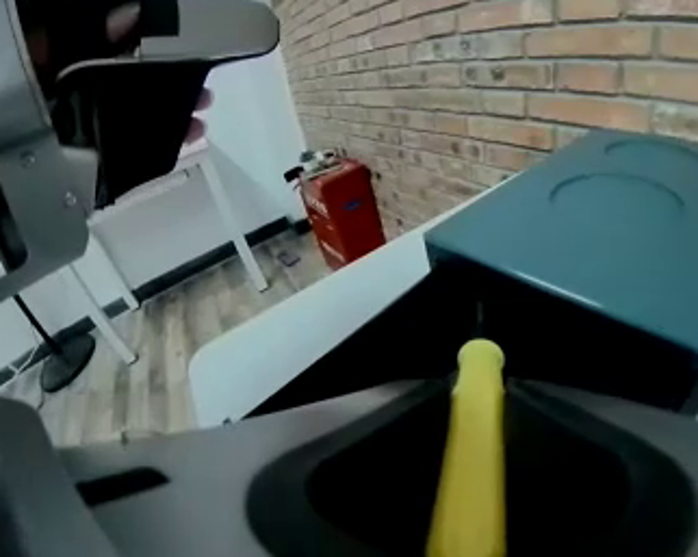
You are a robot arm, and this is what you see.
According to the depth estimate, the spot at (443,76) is sixty-four centimetres from the camera.
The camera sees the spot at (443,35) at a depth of fifty-seven centimetres.
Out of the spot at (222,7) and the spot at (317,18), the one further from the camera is the spot at (317,18).
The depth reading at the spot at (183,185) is one hundred eighty-one centimetres.
